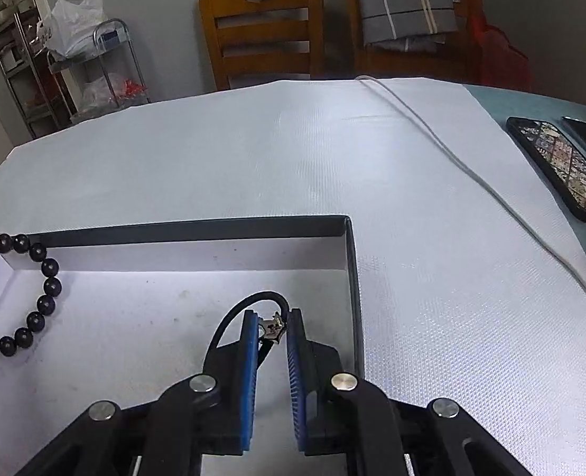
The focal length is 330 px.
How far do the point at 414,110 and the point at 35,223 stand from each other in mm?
428

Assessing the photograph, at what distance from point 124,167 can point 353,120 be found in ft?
0.80

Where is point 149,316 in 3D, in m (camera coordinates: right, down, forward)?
(-0.084, 0.047, 0.175)

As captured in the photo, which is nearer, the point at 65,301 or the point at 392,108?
the point at 65,301

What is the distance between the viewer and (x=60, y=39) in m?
0.70

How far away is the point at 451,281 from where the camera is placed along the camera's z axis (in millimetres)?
175

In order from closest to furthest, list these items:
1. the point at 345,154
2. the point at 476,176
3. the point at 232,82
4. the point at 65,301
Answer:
1. the point at 65,301
2. the point at 476,176
3. the point at 345,154
4. the point at 232,82

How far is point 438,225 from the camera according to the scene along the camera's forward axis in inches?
8.09

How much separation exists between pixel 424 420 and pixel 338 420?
0.068 ft

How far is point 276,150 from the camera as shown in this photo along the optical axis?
0.944 ft

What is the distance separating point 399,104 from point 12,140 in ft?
8.55

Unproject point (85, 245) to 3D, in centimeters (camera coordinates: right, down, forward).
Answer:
(-13.8, 0.5, 18.6)

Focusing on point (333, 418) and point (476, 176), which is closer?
point (333, 418)

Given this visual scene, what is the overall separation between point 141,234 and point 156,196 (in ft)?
0.31

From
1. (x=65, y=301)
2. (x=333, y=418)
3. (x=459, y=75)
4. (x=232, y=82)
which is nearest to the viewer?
(x=333, y=418)

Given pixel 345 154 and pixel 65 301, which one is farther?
pixel 345 154

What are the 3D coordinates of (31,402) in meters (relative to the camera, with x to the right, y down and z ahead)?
(-0.160, 0.102, 0.132)

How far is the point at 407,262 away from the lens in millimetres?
188

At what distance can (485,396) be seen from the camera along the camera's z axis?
0.412 feet

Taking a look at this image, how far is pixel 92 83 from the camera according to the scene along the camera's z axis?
34.73 inches

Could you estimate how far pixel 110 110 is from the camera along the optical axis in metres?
0.92

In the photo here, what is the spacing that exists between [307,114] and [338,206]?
15.4 cm

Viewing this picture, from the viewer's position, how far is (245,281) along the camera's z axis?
0.616ft
